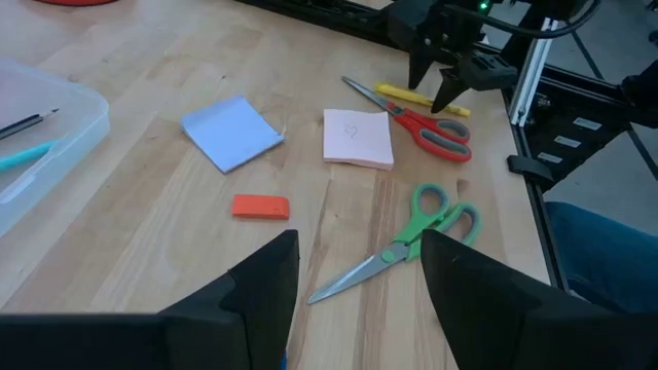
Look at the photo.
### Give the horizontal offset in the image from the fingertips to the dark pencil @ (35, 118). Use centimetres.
Approximately 27.5 centimetres left.

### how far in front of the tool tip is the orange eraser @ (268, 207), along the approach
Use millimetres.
175 millimetres ahead.

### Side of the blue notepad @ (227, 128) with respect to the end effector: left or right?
Left!

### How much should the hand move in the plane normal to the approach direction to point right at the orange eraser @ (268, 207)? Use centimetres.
Shift 6.6 centimetres left and 6.1 centimetres down.

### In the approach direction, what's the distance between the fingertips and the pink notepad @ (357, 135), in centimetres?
Roughly 27.1 centimetres ahead of the tips.

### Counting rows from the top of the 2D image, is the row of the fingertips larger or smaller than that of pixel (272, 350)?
The row number is smaller for the fingertips.

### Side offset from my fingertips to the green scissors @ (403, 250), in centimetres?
From here, 5.4 centimetres right.

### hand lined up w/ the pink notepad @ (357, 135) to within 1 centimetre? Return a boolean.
false

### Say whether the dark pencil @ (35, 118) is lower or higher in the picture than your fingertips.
In the picture, the dark pencil @ (35, 118) appears higher than the fingertips.

